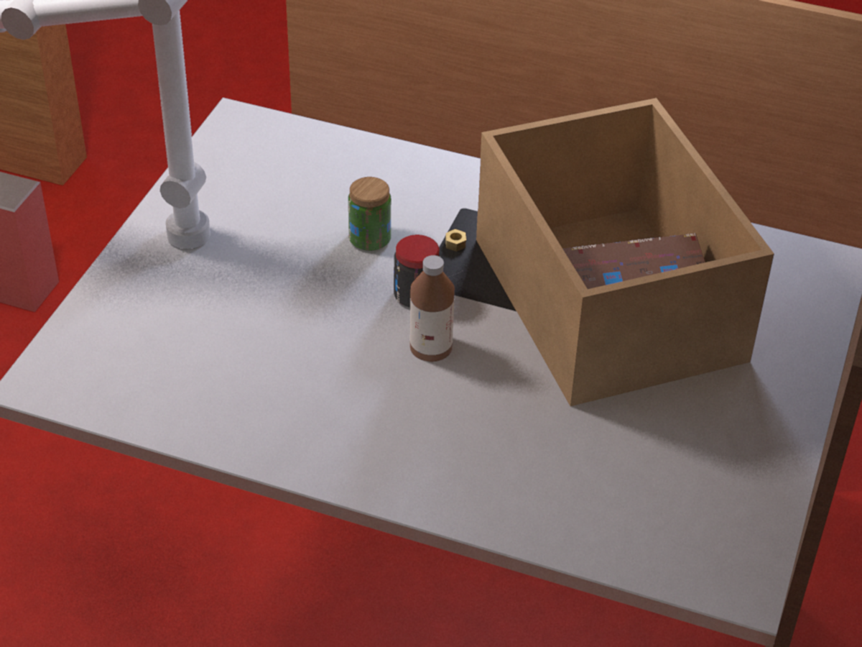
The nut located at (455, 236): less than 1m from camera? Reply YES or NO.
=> NO
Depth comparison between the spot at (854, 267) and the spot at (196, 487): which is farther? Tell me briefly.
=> The spot at (196, 487).
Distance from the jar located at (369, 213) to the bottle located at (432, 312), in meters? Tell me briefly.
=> approx 0.27m
